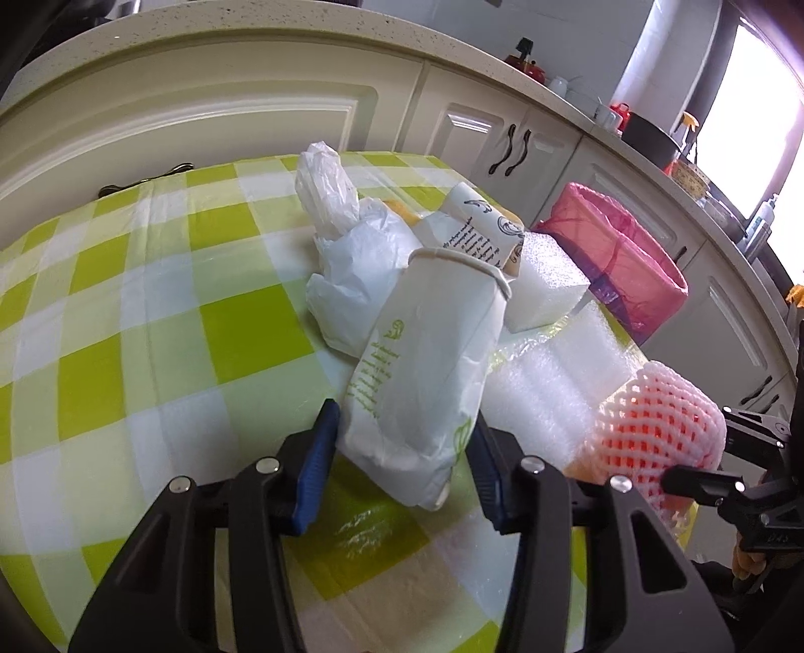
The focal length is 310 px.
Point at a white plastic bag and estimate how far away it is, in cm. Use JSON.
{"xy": [351, 250], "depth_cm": 13.8}
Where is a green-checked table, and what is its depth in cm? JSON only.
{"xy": [150, 312], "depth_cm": 14.5}
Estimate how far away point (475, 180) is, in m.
0.595
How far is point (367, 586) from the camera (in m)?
0.099
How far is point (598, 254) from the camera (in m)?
0.301
